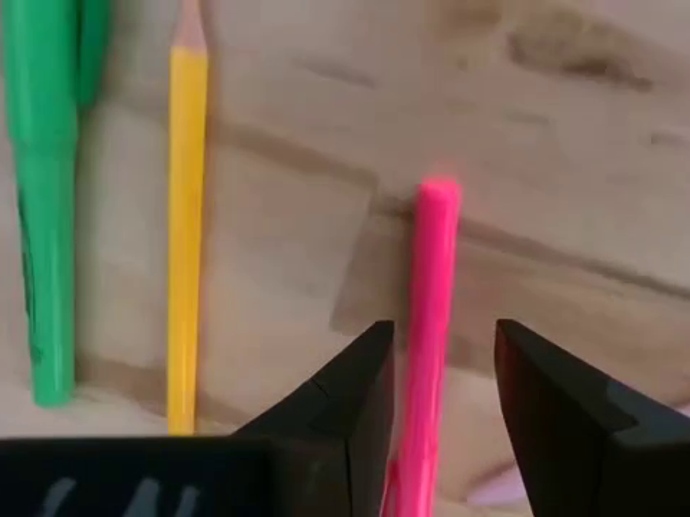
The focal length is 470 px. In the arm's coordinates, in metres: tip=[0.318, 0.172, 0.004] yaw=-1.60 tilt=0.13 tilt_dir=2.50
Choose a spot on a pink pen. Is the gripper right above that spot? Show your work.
Pink pen: at (434, 289)
Spot straight below the gripper: (451, 320)
Gap right in the image ≈ -0.004 m
Gap up in the image ≈ 0.009 m
Image right, in the arm's axes = (cos(yaw), sin(yaw)) = (cos(-1.60), sin(-1.60)) = (-0.029, -1.000)
Image up, in the arm's axes = (-sin(yaw), cos(yaw)) = (1.000, -0.029)
Move = gap right × image right + gap up × image up = -0.004 × (-0.029, -1.000) + 0.009 × (1.000, -0.029) = (0.009, 0.004) m
Goal = tip + move = (0.318, 0.172) + (0.009, 0.004) = (0.327, 0.176) m
Distance to move = √(0.009² + 0.004²) = 0.010 m
Lined up (within 0.02 m)? 0.010 < 0.02, so yes
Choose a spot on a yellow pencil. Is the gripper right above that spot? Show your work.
Yellow pencil: at (186, 216)
Spot straight below the gripper: (451, 320)
Gap right in the image ≈ -0.061 m
Gap up in the image ≈ 0.027 m
Image right, in the arm's axes = (cos(yaw), sin(yaw)) = (cos(-1.60), sin(-1.60)) = (-0.029, -1.000)
Image up, in the arm's axes = (-sin(yaw), cos(yaw)) = (1.000, -0.029)
Move = gap right × image right + gap up × image up = -0.061 × (-0.029, -1.000) + 0.027 × (1.000, -0.029) = (0.029, 0.060) m
Goal = tip + move = (0.318, 0.172) + (0.029, 0.060) = (0.347, 0.232) m
Distance to move = √(0.029² + 0.060²) = 0.067 m
Lined up (within 0.02 m)? 0.067 ≥ 0.02, so no
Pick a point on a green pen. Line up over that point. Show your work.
Green pen: at (39, 188)
Spot straight below the gripper: (451, 320)
Gap right in the image ≈ -0.089 m
Gap up in the image ≈ 0.034 m
Image right, in the arm's axes = (cos(yaw), sin(yaw)) = (cos(-1.60), sin(-1.60)) = (-0.029, -1.000)
Image up, in the arm's axes = (-sin(yaw), cos(yaw)) = (1.000, -0.029)
Move = gap right × image right + gap up × image up = -0.089 × (-0.029, -1.000) + 0.034 × (1.000, -0.029) = (0.037, 0.088) m
Goal = tip + move = (0.318, 0.172) + (0.037, 0.088) = (0.355, 0.260) m
Distance to move = √(0.037² + 0.088²) = 0.095 m
Lined up already (within 0.02 m)? 0.095 ≥ 0.02, so no
